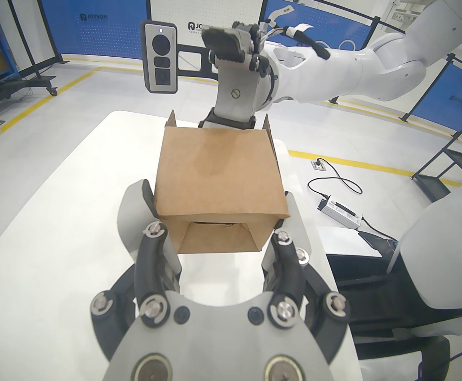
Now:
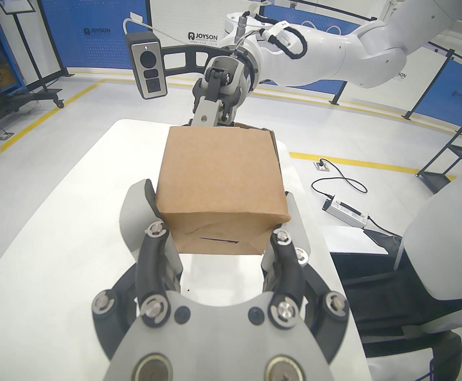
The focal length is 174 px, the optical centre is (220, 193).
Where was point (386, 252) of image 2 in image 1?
[380, 255]
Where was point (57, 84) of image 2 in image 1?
[51, 71]
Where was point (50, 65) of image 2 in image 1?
[44, 51]
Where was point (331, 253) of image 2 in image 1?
[327, 254]
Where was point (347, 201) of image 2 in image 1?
[342, 201]
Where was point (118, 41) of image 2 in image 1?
[116, 28]
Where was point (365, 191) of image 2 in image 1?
[360, 192]
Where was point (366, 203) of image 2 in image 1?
[360, 204]
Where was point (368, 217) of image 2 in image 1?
[362, 218]
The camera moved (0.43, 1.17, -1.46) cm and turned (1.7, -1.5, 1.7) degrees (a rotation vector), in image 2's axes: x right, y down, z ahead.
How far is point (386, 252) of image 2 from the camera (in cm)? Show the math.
In image 1: (380, 255)
Lens distortion: too large to triangulate
Estimated depth ≈ 62.0 cm
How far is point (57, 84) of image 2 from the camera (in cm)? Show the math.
In image 1: (51, 71)
Lens distortion: too large to triangulate
Estimated depth ≈ 231.9 cm
